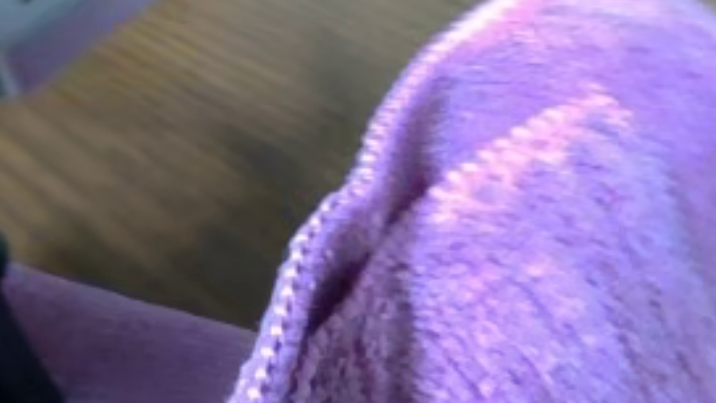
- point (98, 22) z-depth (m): 0.149
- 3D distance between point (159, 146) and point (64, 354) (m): 0.087
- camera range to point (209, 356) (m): 0.200
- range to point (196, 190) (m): 0.255
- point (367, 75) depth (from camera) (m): 0.287
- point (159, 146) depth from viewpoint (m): 0.266
